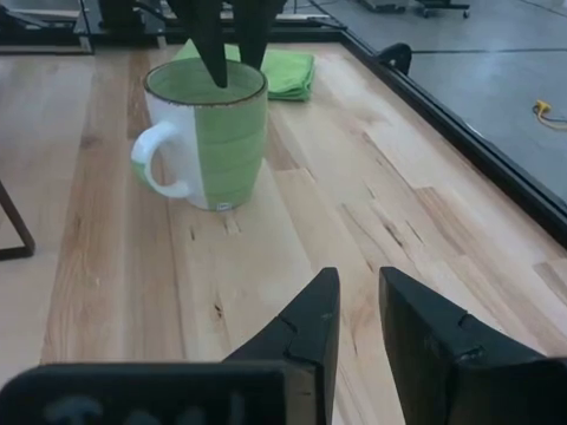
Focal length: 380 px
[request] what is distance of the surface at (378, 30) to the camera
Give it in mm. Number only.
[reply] 3647
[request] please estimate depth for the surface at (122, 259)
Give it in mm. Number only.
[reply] 293
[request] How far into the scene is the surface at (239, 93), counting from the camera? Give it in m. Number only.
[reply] 0.313
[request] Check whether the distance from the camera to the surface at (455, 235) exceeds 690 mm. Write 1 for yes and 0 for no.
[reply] 0
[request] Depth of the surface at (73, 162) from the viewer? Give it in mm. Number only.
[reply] 383
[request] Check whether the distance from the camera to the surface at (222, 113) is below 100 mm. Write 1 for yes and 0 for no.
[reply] 0
